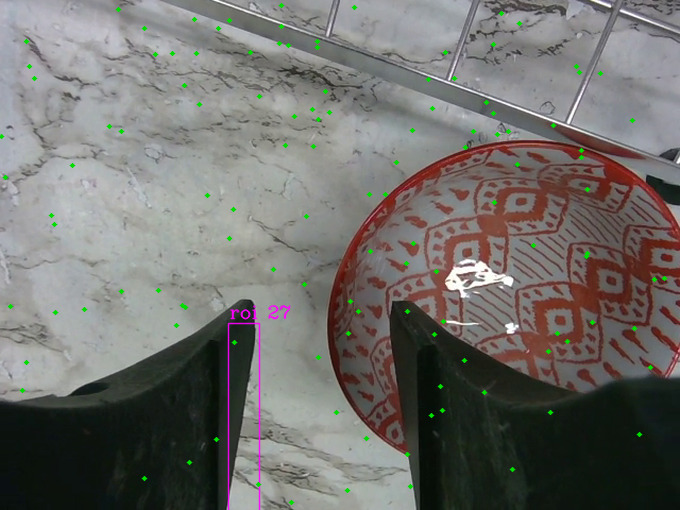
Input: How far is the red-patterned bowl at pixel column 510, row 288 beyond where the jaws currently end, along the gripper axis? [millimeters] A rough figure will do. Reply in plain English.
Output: 21 millimetres more.
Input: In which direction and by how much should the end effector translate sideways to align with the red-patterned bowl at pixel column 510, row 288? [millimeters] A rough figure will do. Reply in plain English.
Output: It's 79 millimetres to the right.
